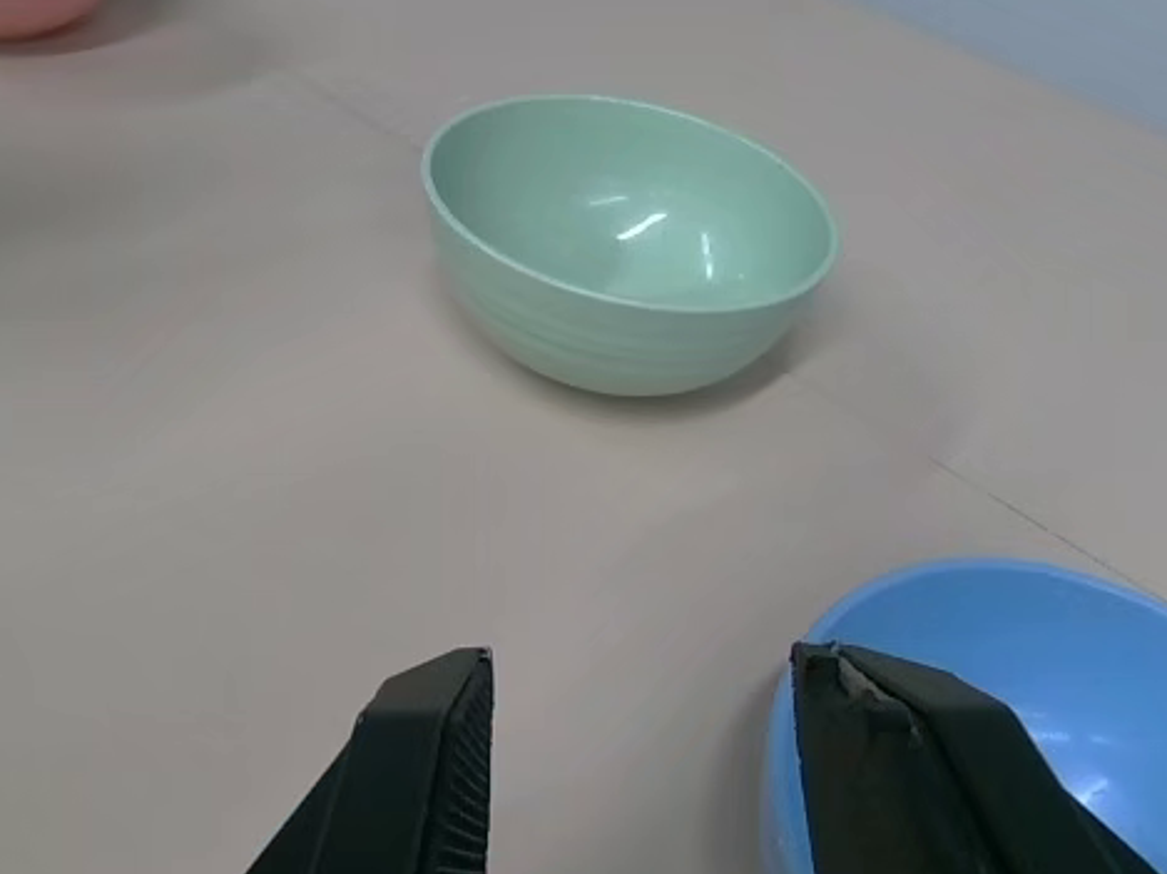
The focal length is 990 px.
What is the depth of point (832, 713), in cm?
8.7
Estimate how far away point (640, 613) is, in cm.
25.6
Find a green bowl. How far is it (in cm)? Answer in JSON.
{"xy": [633, 247], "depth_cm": 34.6}
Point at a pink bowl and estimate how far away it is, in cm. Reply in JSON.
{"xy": [26, 18], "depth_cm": 38.9}
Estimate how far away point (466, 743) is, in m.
0.082
